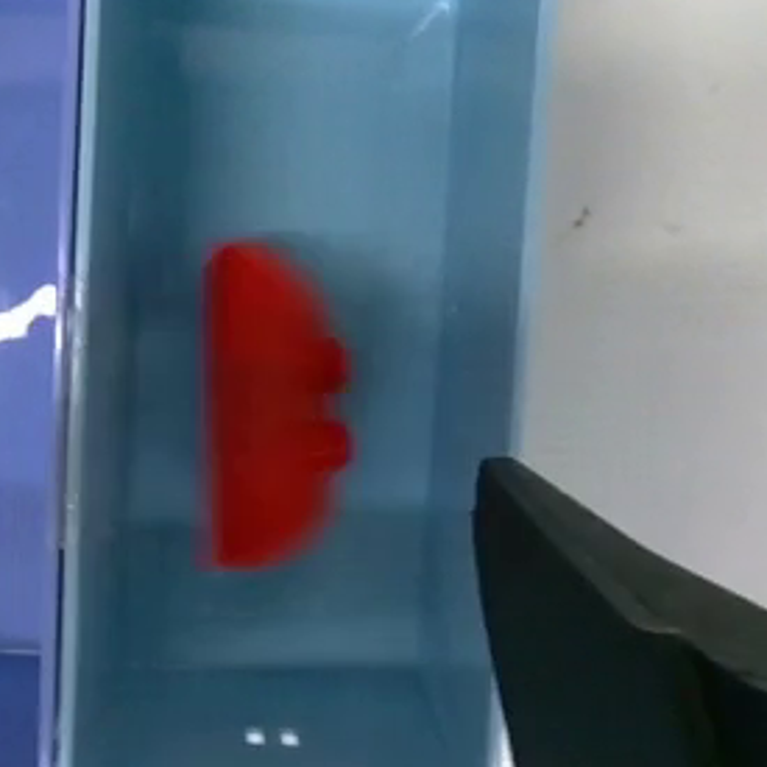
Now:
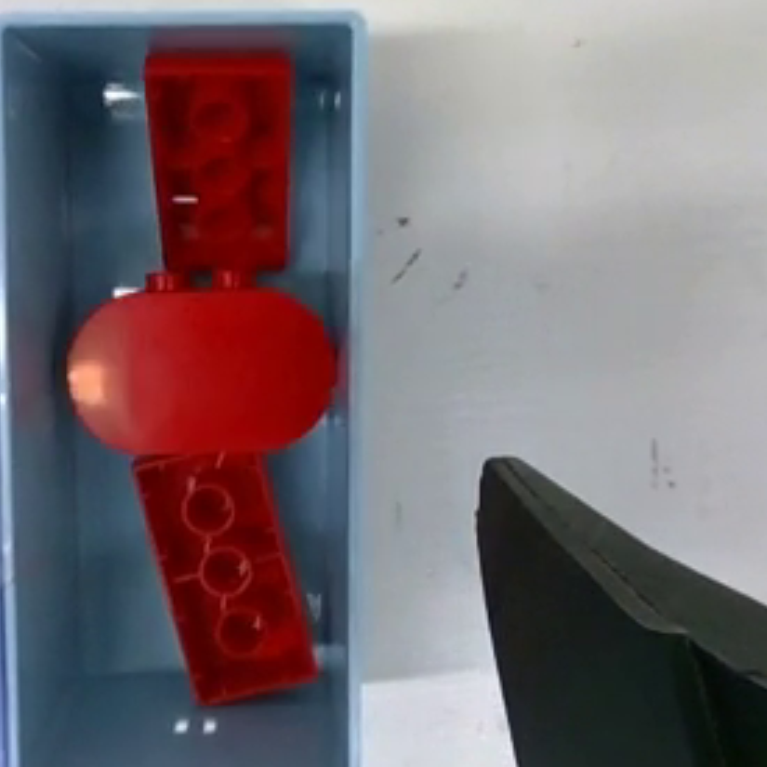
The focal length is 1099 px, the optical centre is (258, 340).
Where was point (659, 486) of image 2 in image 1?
out of view
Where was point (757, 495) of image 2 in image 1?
out of view
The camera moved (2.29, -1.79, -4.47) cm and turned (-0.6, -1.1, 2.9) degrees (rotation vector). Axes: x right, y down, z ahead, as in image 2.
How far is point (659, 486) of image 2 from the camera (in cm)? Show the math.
In image 1: out of view, so can't triangulate
Depth by eye ≈ 29.3 cm
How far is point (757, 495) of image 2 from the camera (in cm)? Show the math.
In image 1: out of view, so can't triangulate
Depth by eye ≈ 29.2 cm
